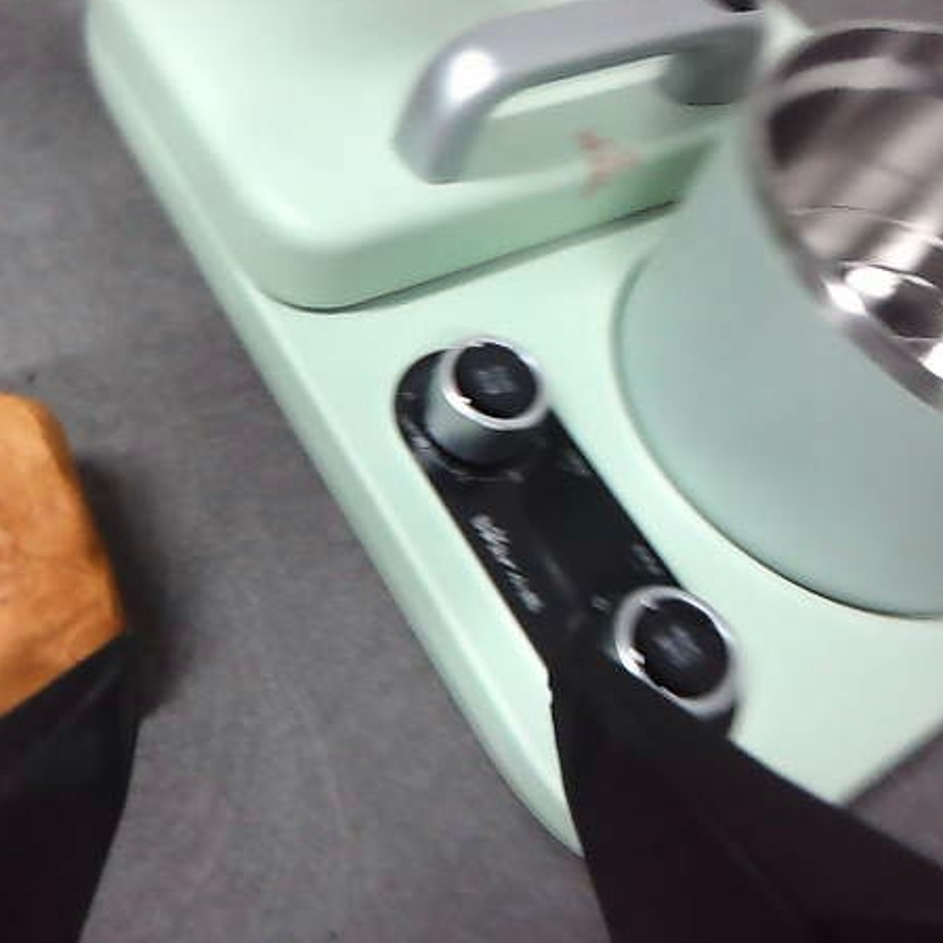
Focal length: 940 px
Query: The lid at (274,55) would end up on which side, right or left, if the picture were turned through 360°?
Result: left
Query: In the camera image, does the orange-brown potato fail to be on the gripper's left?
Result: no
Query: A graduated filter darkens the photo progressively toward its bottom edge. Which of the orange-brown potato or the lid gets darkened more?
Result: the orange-brown potato
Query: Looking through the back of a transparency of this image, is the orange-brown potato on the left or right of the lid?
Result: right
